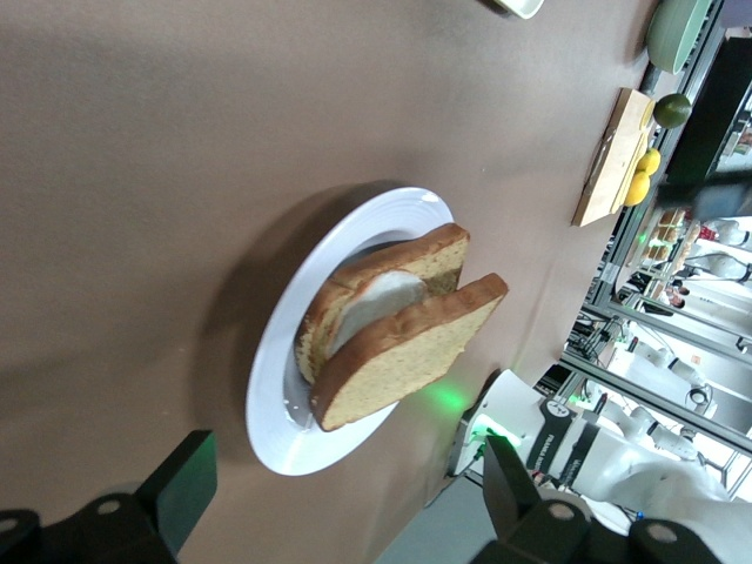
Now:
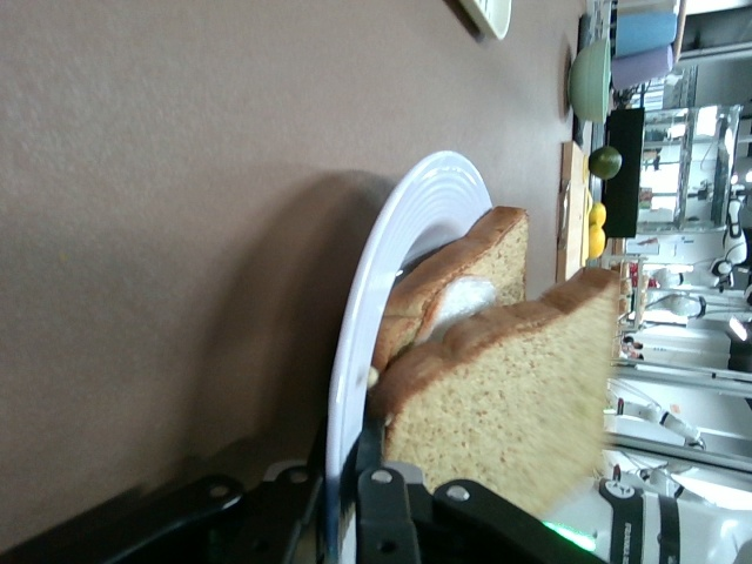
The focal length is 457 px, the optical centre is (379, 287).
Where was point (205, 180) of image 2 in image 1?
[227, 172]
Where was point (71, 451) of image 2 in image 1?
[144, 308]
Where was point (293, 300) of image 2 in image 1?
[278, 239]
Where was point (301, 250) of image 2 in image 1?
[288, 209]
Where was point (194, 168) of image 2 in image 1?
[221, 166]
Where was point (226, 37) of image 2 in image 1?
[251, 82]
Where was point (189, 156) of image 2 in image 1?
[219, 160]
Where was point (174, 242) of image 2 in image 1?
[205, 208]
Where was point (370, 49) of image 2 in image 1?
[373, 58]
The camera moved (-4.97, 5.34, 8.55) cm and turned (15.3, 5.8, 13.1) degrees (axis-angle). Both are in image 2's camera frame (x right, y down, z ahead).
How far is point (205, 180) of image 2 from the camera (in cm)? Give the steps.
Match in image 1: (227, 172)
Lens distortion: small
Corrected for the turn = (227, 172) rotated by (-15.3, -5.8, -13.1) degrees = (169, 337)
Shift in y = 337 - 180 = 157 px
Pixels from centre = 337 - 287 = 50 px
Depth = (focal length × move down - pixels from centre × move ahead) / shift = (457 × 5.34 - 50 × 8.55) / 157 = (2440.38 - 427.5) / 157 = 2012.88 / 157 = 12.8 cm
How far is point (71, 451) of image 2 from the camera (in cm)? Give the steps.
Match in image 1: (144, 308)
Lens distortion: small
Corrected for the turn = (144, 308) rotated by (-15.3, -5.8, -13.1) degrees = (91, 507)
Shift in y = 507 - 451 = 56 px
Pixels from centre = 507 - 287 = 220 px
Depth = (focal length × move down - pixels from centre × move ahead) / shift = (457 × 5.34 - 220 × 8.55) / 56 = (2440.38 - 1881) / 56 = 559.38 / 56 = 10.0 cm
